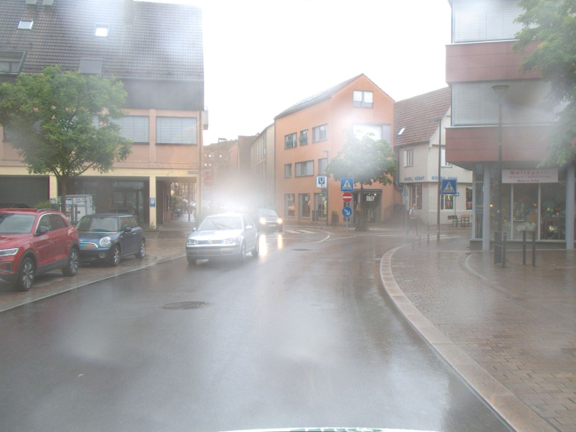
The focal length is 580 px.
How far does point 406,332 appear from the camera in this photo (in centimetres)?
762

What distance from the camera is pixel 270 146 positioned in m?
66.7

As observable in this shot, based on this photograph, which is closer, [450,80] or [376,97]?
[450,80]

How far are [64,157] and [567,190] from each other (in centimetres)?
1803

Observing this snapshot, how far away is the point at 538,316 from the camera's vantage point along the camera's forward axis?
330 inches

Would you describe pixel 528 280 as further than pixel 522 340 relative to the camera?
Yes

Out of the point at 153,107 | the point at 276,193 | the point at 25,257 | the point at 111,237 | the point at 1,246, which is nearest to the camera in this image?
the point at 1,246

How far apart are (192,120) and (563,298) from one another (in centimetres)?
2763

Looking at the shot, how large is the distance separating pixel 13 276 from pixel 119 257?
5.64 meters

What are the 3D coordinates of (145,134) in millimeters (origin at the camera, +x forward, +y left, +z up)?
(34286, 8337, 4527)

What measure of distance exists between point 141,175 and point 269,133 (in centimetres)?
3376

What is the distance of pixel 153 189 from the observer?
34.4 m

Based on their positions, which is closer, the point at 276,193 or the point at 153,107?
the point at 153,107

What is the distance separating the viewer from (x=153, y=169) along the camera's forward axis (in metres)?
34.3

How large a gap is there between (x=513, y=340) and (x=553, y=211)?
16605mm

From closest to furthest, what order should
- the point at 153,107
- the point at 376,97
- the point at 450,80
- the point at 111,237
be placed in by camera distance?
the point at 111,237 < the point at 450,80 < the point at 153,107 < the point at 376,97

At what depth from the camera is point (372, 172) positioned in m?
36.3

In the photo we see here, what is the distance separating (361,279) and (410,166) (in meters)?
16.4

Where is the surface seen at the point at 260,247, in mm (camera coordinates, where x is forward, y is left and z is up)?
(20343, 967, -1048)

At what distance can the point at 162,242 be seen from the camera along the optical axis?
28.7 metres

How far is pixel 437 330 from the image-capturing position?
24.8 ft

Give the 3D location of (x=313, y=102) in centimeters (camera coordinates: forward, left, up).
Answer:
(5306, -228, 991)

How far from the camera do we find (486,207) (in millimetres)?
21953
